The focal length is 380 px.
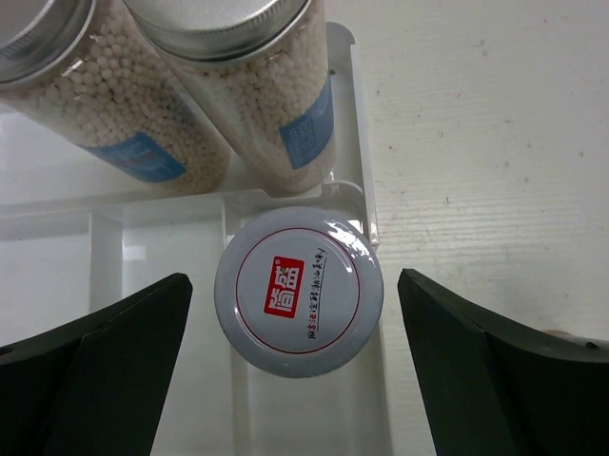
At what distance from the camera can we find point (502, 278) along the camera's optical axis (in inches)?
8.71

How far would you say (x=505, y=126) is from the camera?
239mm

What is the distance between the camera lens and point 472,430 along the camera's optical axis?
84mm

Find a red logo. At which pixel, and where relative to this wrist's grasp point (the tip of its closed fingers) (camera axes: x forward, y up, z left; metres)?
(284, 287), offset (-0.015, -0.001, 0.003)

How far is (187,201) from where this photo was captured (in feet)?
0.706

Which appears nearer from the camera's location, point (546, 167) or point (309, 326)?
point (309, 326)

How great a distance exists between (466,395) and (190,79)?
0.121m

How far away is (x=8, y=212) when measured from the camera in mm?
262

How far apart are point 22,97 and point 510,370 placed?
16.0 cm

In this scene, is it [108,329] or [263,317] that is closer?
[108,329]

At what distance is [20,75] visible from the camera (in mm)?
114

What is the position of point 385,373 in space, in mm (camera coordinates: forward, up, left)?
(214, -82, -46)

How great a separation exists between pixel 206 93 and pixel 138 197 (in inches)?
5.90

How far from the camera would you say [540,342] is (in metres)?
0.075

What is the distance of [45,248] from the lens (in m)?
0.250

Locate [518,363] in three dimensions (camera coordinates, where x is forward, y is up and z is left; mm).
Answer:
(65, -23, -37)

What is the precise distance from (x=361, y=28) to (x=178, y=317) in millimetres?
232

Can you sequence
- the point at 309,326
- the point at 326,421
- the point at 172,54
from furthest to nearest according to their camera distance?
the point at 326,421, the point at 309,326, the point at 172,54
